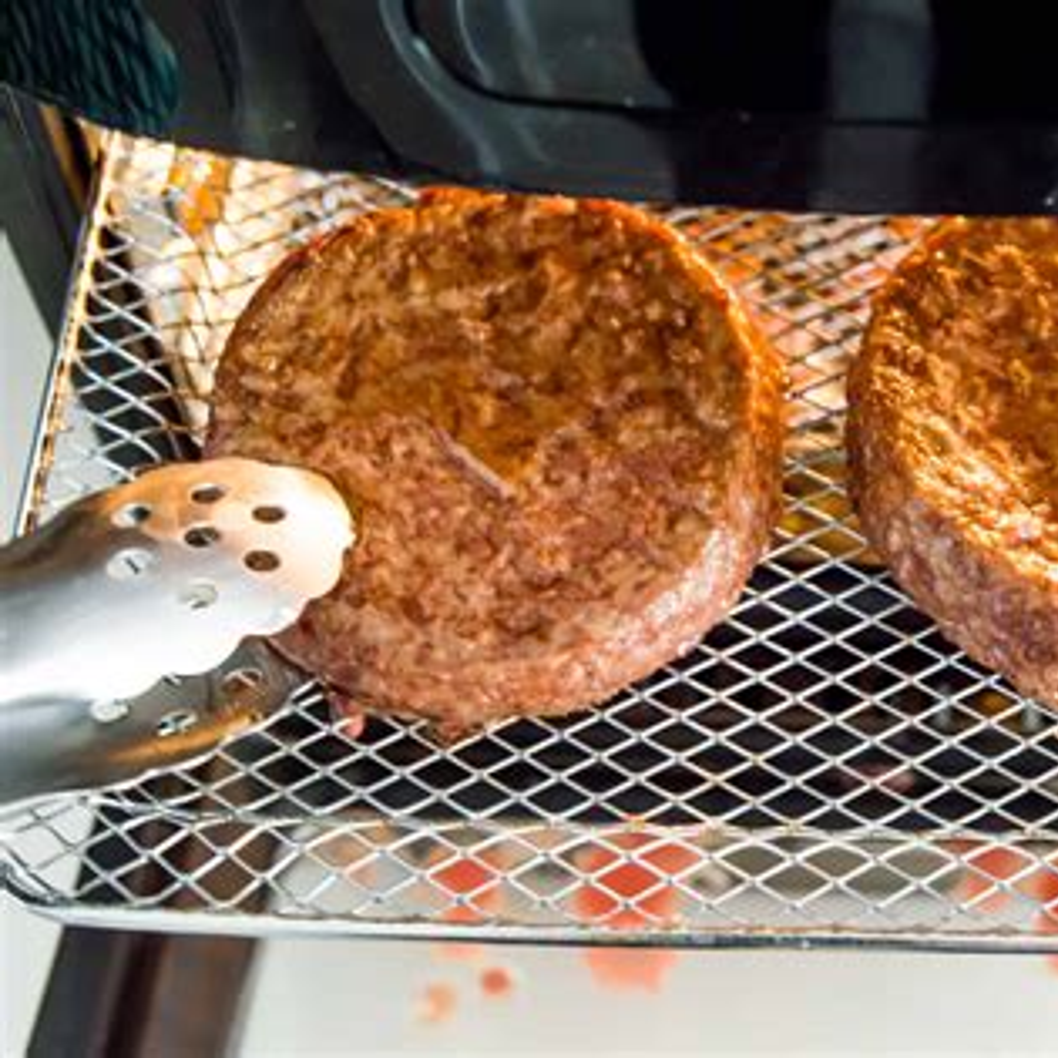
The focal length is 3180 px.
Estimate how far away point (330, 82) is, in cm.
47.4
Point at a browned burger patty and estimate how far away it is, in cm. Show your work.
Position in the image: (512, 448)
Opposite edges: (297, 253), (700, 636)
Span in the image = sqrt((700 - 297)**2 + (636 - 253)**2) = 556 px
True span ~ 10.0 cm
Distance from the camera = focal length * true span / span in the image = 3180 * 10.0 / 556 = 57.2 cm
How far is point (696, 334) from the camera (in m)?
0.58
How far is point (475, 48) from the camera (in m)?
0.47
